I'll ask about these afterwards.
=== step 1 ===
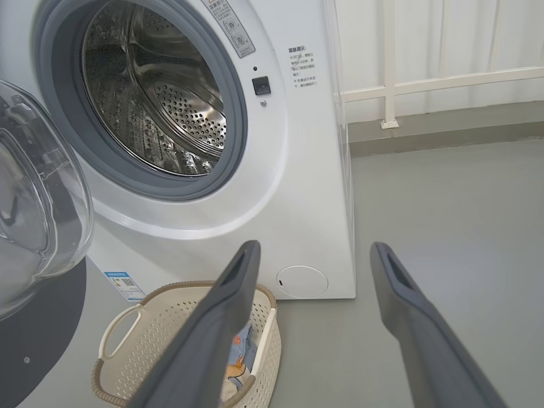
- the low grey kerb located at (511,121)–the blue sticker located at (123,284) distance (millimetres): 1329
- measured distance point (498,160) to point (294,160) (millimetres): 876
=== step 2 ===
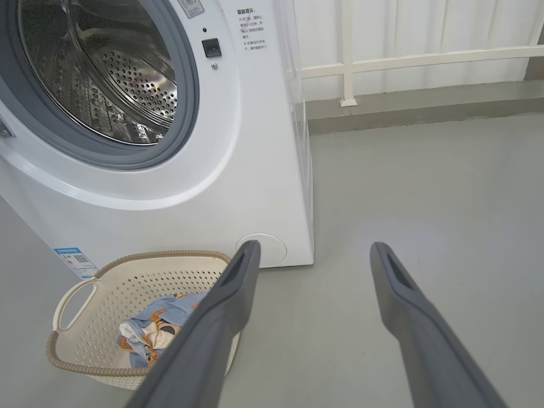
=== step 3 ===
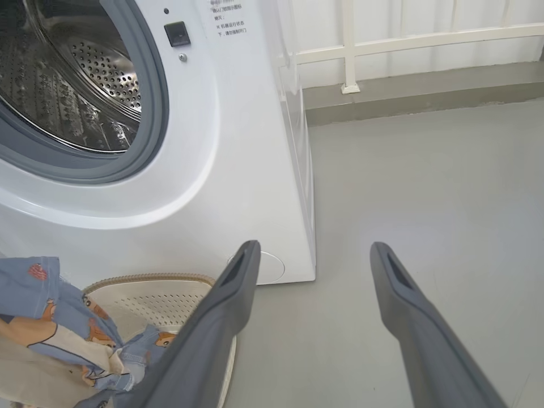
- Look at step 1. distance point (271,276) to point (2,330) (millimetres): 380
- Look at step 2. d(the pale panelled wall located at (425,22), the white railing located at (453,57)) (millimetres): 166
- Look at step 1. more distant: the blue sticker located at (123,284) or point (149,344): blue sticker located at (123,284)
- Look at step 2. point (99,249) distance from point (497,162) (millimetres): 1098
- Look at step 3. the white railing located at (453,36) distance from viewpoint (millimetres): 869
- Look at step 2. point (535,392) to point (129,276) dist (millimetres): 716
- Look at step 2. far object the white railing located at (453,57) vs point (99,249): white railing located at (453,57)
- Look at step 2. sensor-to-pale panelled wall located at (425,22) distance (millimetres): 939
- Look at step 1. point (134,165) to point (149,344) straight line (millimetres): 334
